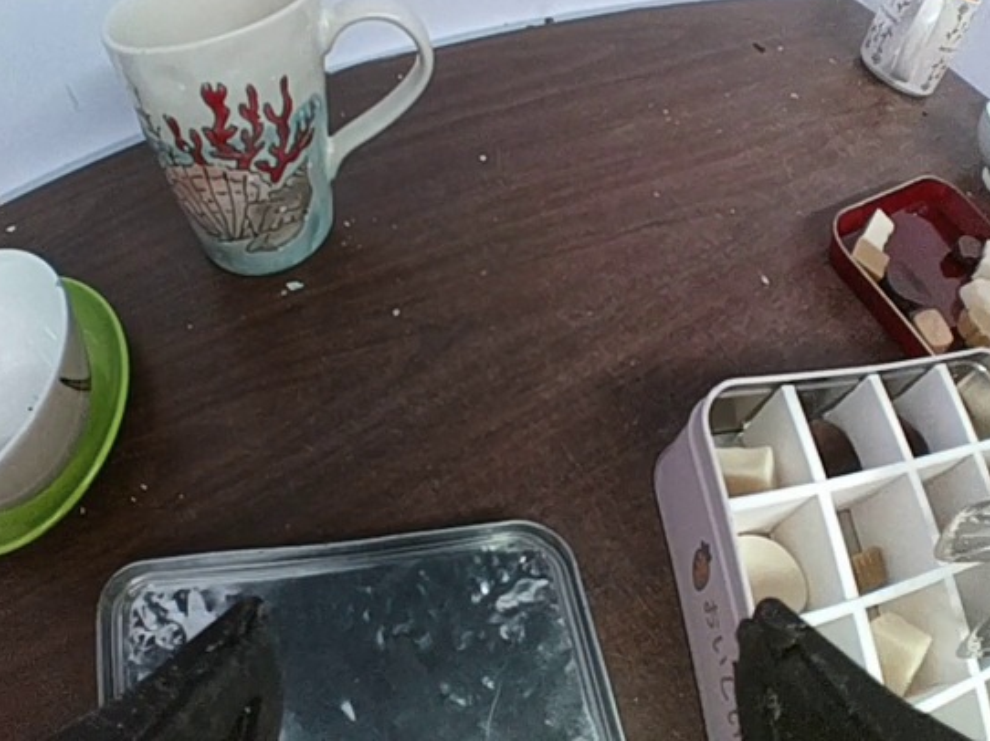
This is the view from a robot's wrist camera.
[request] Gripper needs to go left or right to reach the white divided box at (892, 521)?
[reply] I'd say right.
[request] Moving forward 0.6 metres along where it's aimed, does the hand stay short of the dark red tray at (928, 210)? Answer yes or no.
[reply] No
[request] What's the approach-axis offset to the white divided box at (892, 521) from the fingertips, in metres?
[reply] Estimated 0.097 metres.
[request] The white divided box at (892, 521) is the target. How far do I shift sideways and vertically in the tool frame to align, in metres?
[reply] Move 0.158 metres right and 0.076 metres down.
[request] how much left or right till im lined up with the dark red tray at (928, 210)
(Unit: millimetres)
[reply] About 310 millimetres right.
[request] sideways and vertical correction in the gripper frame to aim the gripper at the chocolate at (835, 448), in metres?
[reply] Move 0.151 metres right and 0.072 metres down.
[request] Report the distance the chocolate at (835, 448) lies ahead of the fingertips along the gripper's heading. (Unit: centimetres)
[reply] 14.6 centimetres more.
